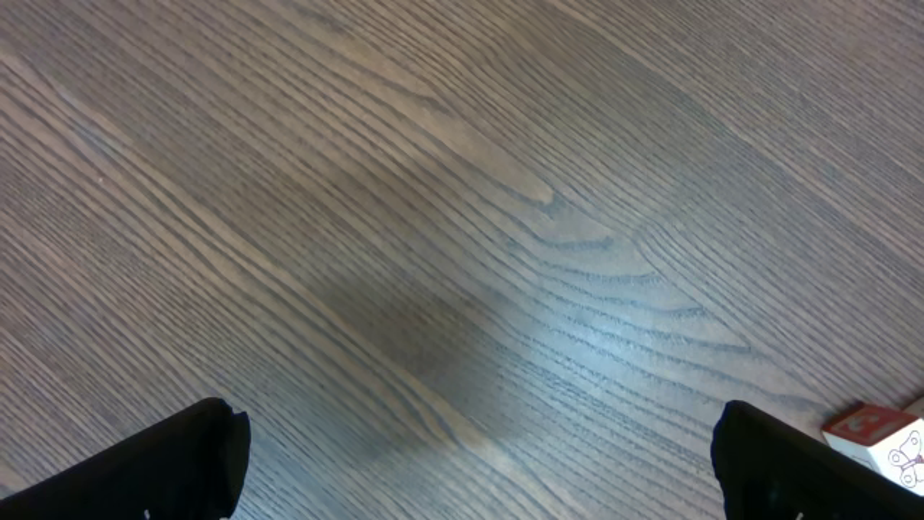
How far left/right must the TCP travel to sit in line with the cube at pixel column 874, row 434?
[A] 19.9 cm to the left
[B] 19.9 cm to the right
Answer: B
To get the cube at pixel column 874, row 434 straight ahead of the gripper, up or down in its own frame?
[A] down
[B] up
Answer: A
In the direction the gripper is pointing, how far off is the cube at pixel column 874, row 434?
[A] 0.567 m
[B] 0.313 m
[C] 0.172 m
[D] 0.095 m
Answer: D
